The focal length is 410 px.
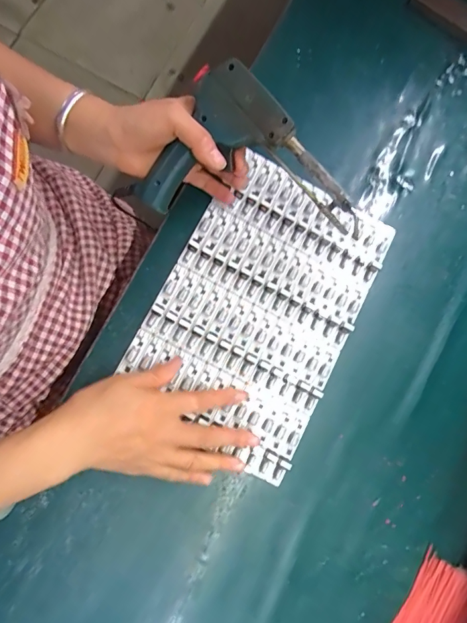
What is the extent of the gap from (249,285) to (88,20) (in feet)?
4.78

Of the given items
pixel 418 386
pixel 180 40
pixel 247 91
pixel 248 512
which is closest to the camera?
pixel 247 91

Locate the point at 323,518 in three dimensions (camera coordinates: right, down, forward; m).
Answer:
(0.089, 0.204, 0.407)

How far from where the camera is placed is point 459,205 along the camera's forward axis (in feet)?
1.58

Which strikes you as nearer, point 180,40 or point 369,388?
point 369,388

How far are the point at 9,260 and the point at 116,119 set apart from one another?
16.0 centimetres

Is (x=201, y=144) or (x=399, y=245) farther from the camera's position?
(x=399, y=245)

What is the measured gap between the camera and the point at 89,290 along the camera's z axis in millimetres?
454

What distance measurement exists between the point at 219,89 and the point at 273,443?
0.33 metres

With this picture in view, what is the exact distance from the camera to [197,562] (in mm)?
388

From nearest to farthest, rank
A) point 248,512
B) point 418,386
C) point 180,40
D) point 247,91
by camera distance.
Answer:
point 247,91 → point 248,512 → point 418,386 → point 180,40

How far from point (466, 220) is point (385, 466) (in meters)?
0.29

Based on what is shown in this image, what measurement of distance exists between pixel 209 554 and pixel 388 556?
17.9cm

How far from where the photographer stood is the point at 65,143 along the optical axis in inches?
15.43

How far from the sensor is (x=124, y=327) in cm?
41.1

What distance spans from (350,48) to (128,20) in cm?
107.2

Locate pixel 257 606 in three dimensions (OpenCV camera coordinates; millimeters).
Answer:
(22, 273, 382)

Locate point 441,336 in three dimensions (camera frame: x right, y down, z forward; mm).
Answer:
(230, 28, 456)

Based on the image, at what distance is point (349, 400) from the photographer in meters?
0.43

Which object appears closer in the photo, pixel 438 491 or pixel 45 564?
pixel 45 564

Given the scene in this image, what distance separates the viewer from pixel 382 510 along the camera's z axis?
415 mm

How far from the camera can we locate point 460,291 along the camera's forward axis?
46.1 cm

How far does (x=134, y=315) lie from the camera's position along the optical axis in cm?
41.5
